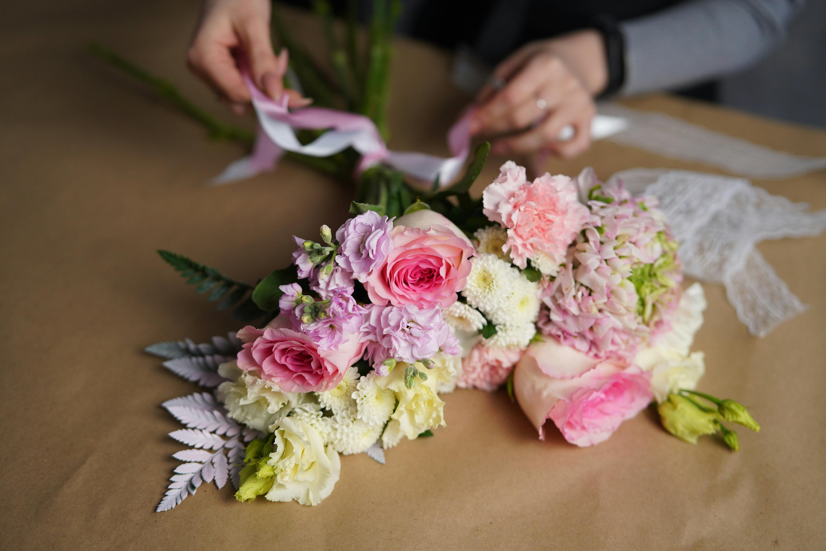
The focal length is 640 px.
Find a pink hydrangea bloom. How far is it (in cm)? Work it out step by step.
Pixel: (615, 279)
Edge pixels: (586, 352), (646, 198)
Size in the image = sqrt((646 - 586)^2 + (352 - 198)^2) = 165 px
Real size: about 9.0 cm
Depth = focal length * real size / size in the image = 640 * 9.0 / 165 = 34.9 cm
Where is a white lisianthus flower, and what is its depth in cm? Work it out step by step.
Pixel: (676, 349)
Edge pixels: (658, 401), (699, 283)
Size in the image = sqrt((699 - 658)^2 + (401 - 283)^2) = 125 px
Real size: about 7.4 cm
Depth = focal length * real size / size in the image = 640 * 7.4 / 125 = 37.9 cm
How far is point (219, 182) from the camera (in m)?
0.534
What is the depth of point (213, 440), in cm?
35.3
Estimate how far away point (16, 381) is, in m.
0.388
